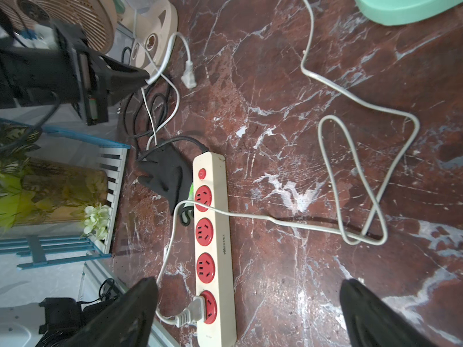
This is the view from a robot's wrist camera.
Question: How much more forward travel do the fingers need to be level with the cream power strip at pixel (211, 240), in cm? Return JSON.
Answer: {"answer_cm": 14.1}

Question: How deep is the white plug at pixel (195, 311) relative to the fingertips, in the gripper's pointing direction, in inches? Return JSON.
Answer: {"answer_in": 3.4}

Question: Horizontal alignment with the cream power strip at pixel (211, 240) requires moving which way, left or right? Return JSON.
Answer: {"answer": "left"}

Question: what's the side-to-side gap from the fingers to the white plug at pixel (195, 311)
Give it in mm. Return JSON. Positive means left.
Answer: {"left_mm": 67}

